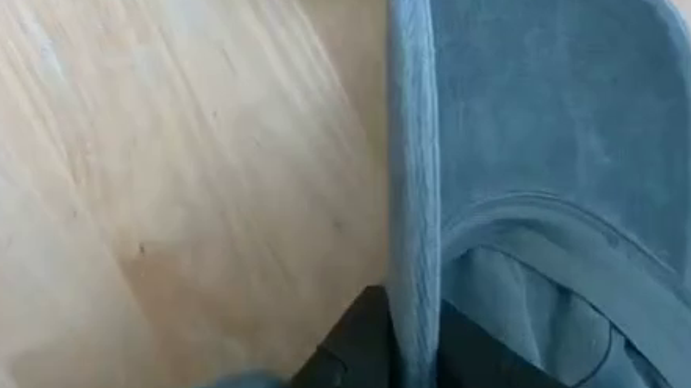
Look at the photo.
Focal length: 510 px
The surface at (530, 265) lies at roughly 6.0 inches from the camera.
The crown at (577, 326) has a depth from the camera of 5.8 inches.
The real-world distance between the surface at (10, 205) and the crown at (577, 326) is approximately 7.2 inches.
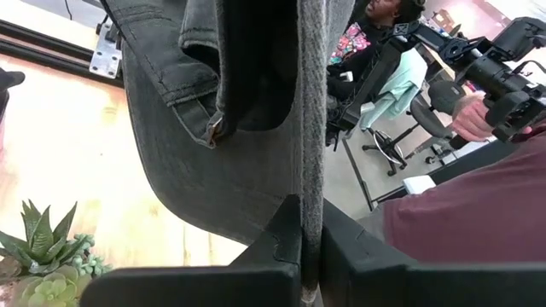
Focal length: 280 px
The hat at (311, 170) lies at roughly 3.0 inches from the camera.
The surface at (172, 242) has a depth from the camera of 19.4 inches.
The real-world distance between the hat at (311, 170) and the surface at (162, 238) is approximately 19.0 inches.
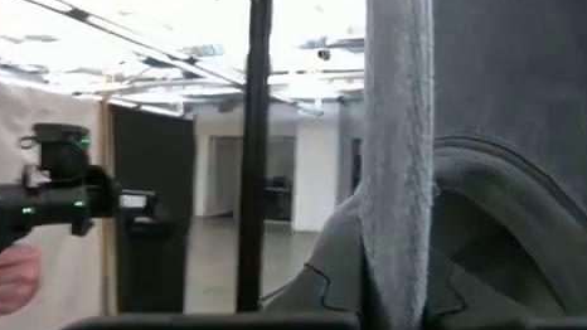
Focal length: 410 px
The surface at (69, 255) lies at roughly 95.4 inches from the camera.
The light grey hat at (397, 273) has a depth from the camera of 2.8 inches.
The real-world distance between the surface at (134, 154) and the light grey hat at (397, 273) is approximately 110.6 inches.
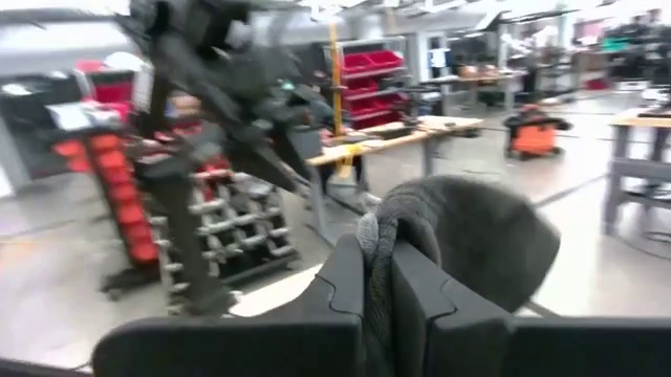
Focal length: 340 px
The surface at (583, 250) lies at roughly 89.8 inches from the camera.
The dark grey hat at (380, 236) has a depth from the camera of 3.8 inches.
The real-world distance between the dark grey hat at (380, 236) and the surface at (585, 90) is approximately 262.8 inches.
